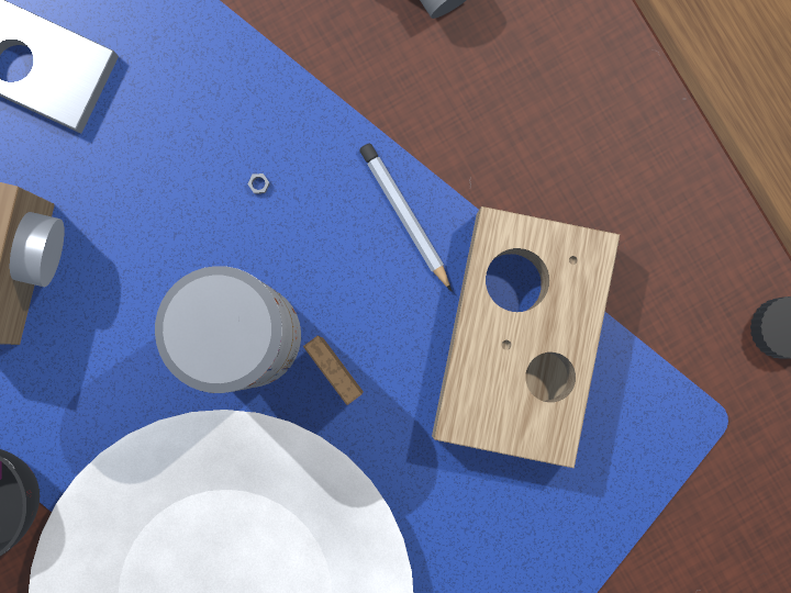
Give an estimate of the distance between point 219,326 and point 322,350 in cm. Approx. 8 centimeters.
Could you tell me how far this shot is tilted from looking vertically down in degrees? Approx. 3°.
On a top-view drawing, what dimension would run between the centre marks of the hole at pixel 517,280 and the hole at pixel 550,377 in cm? Approx. 5 centimeters.
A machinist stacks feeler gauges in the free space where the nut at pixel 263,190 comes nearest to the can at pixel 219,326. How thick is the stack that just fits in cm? Approx. 5 centimeters.
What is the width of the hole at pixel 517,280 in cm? Approx. 3 centimeters.
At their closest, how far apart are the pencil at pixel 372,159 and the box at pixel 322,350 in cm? Approx. 6 centimeters.
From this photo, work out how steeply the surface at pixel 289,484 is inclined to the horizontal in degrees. Approx. 23°.
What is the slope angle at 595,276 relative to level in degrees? Approx. 0°.
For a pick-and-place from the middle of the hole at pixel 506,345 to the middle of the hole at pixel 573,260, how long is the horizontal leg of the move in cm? Approx. 5 centimeters.
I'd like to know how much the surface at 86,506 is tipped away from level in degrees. Approx. 25°.
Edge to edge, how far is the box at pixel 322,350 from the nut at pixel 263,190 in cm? Approx. 8 centimeters.
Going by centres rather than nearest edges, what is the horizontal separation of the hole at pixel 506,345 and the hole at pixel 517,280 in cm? Approx. 3 centimeters.
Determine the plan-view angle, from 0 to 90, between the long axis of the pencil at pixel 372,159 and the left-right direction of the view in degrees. Approx. 59°.
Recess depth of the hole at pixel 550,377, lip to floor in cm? Approx. 3 centimeters.
